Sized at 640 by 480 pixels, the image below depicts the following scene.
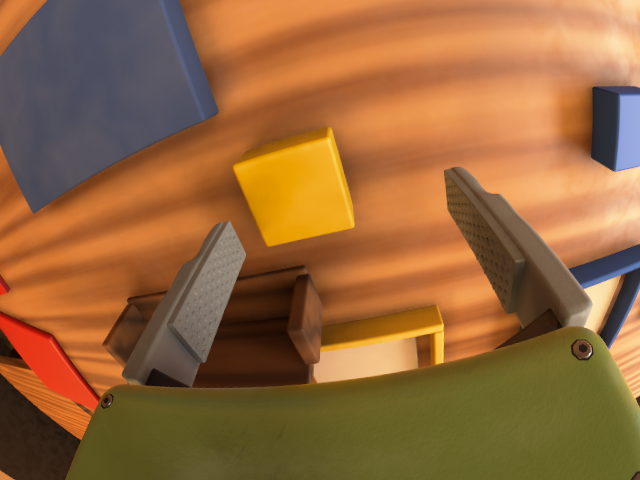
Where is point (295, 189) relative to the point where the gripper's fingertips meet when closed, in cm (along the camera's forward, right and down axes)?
(0.3, -2.0, -1.3)

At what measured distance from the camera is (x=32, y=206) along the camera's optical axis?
0.542 feet

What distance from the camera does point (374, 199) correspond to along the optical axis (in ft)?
0.582

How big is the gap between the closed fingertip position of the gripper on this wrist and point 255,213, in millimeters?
43

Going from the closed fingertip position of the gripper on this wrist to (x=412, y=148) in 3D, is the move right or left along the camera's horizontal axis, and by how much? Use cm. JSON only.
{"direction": "right", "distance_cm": 4.2}

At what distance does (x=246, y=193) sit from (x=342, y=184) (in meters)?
0.048

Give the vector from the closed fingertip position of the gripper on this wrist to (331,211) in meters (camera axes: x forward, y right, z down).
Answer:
(0.009, -0.003, -0.002)

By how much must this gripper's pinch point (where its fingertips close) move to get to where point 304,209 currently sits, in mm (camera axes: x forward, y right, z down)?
(9, -16, -3)

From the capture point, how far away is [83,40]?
0.350 feet

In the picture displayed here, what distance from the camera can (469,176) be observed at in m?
0.117

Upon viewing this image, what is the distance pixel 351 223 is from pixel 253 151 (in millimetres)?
64

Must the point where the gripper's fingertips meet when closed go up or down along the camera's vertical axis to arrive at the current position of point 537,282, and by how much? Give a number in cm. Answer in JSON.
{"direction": "down", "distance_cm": 2.3}

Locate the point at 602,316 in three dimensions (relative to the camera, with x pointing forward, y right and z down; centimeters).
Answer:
(22.4, 30.1, 8.1)

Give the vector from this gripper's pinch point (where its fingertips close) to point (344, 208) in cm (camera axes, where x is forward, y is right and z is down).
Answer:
(0.7, 0.4, -0.4)

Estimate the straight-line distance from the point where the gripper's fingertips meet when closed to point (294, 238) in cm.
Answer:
3.1

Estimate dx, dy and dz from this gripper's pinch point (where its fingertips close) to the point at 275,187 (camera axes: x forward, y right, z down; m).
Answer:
(0.003, -0.030, -0.014)

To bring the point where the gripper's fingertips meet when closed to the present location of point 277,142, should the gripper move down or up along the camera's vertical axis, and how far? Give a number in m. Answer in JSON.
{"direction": "up", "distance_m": 0.039}

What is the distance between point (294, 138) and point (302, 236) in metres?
0.051

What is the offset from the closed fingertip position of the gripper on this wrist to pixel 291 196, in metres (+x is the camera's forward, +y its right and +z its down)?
(0.005, -0.022, -0.010)

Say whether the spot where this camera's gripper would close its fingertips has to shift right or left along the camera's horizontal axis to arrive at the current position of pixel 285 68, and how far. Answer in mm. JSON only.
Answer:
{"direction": "left", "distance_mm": 26}
